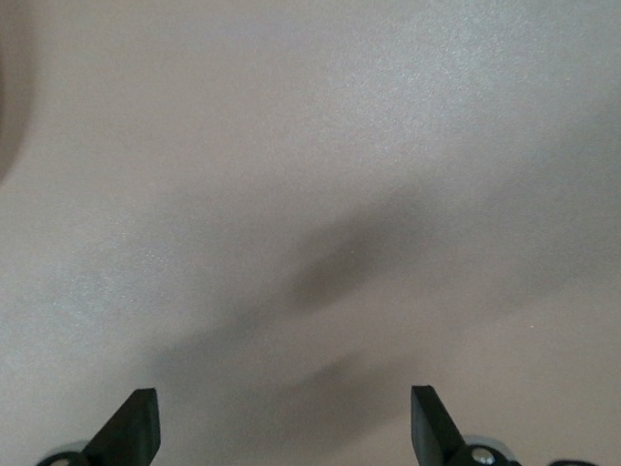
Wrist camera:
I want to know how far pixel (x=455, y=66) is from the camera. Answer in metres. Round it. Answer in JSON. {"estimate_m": 0.19}
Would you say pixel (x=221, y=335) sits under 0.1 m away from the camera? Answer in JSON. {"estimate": false}
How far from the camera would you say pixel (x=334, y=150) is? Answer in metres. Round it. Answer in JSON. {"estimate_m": 0.20}
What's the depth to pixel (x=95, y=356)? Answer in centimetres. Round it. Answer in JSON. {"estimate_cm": 23}
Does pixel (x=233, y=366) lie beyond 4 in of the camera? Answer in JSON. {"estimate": true}
